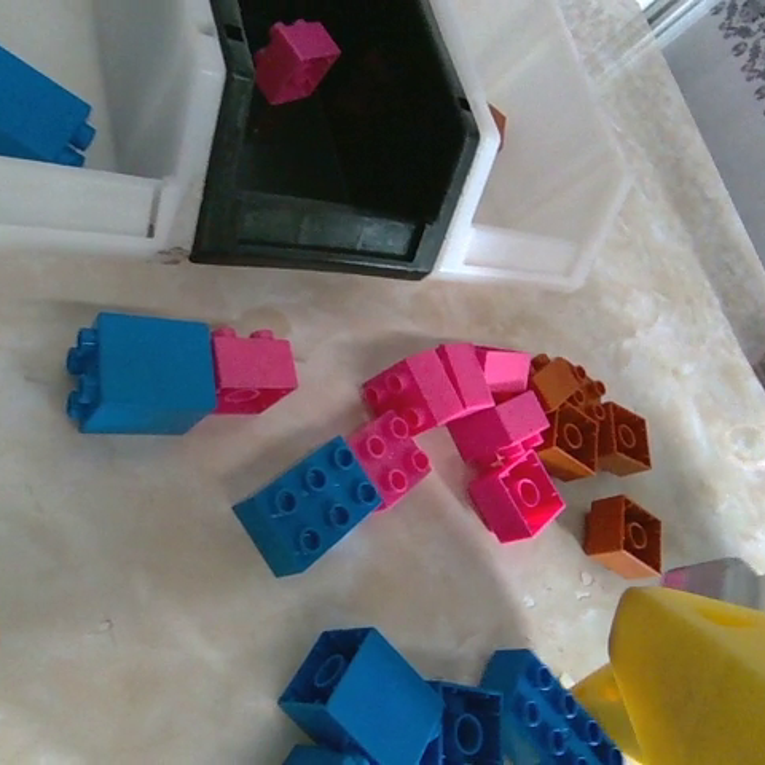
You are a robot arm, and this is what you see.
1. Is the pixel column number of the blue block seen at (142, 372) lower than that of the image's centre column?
yes
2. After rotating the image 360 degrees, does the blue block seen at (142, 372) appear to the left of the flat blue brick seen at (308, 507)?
yes
